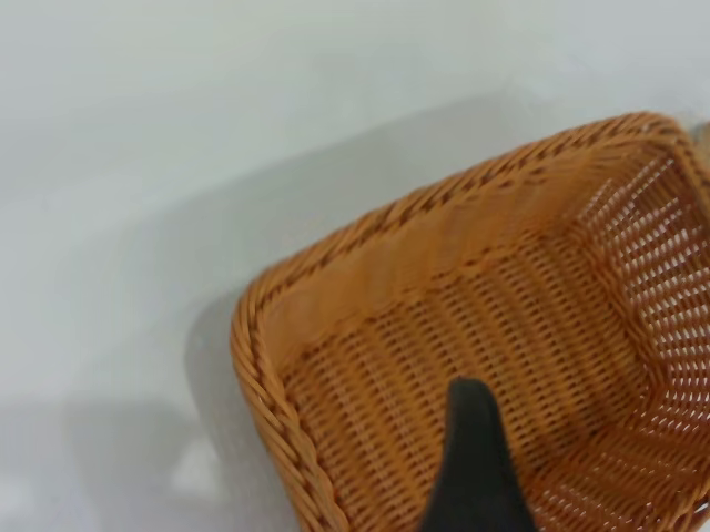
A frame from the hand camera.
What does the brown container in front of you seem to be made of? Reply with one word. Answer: Wicker
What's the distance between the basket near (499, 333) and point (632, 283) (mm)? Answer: Just about 96 millimetres.
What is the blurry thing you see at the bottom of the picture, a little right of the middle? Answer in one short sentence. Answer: It looks like a dark finger of my gripper.
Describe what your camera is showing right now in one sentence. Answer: An empty brown woven basket sits on a pale surface, with a blurry dark finger-like shape in front of it at the bottom.
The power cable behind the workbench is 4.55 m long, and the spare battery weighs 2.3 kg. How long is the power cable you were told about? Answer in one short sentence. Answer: The power cable is 4.55 m long.
